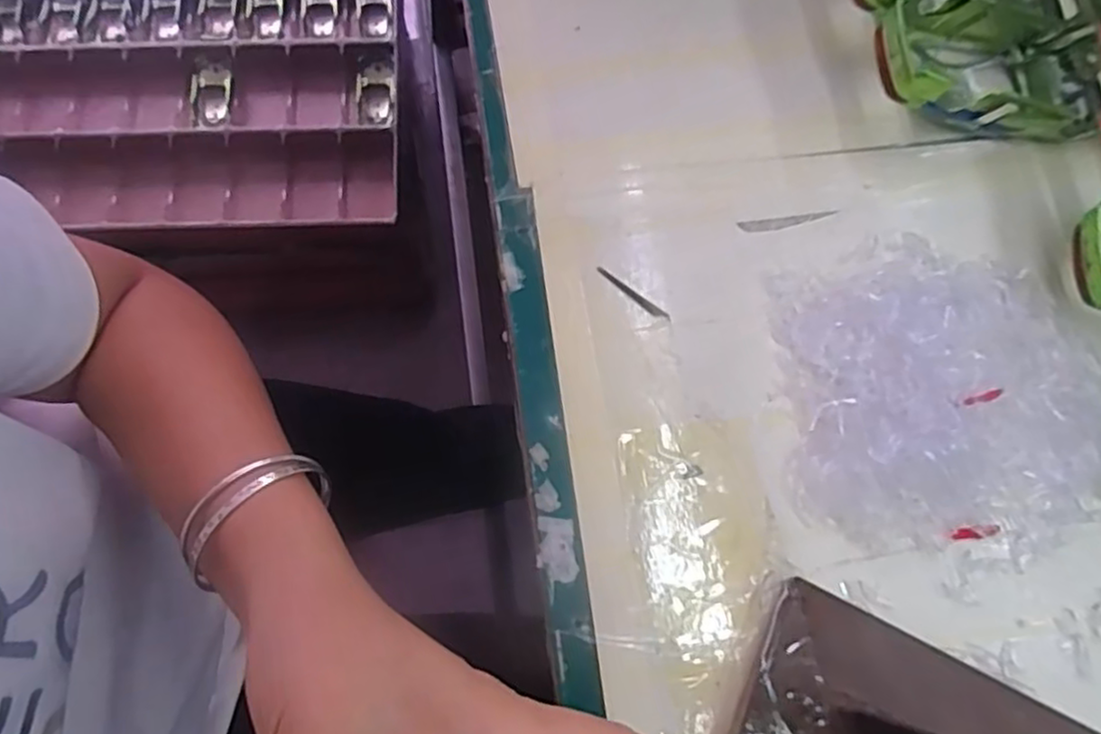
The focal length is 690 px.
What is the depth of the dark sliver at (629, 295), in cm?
32.9
